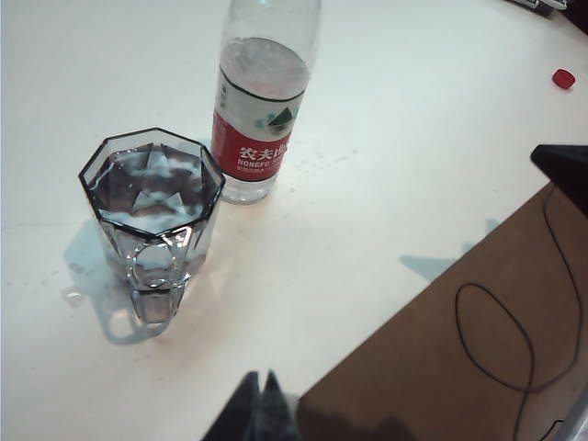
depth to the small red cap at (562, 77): 67 centimetres.
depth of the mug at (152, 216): 25 centimetres.
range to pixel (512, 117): 58 centimetres.
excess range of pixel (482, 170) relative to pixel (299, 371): 19 centimetres.
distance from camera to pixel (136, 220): 24 centimetres.
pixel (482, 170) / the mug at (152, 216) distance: 40 centimetres.
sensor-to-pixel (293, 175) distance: 42 centimetres.
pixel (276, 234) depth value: 38 centimetres.
